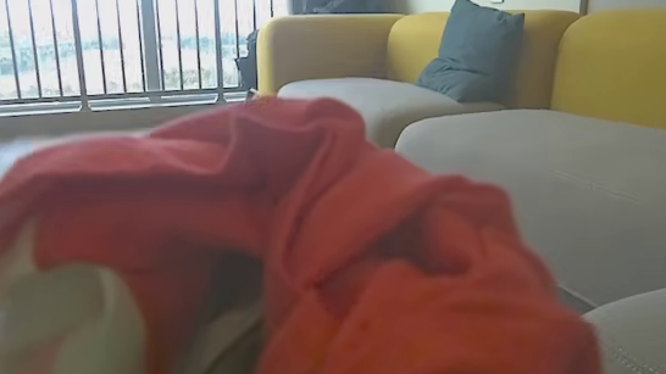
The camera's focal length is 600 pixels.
nearer the camera, the spot at (3, 33) or the spot at (420, 60): The spot at (420, 60).
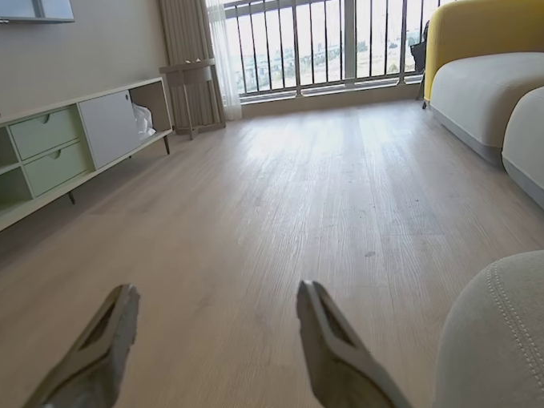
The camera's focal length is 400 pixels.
nearer the camera, the spot at (267, 3) or the spot at (208, 268): The spot at (208, 268).
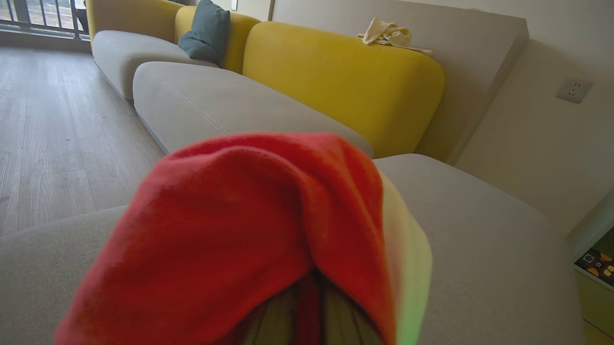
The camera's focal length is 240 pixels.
nearer the camera, the spot at (271, 28) or the spot at (407, 140): The spot at (407, 140).
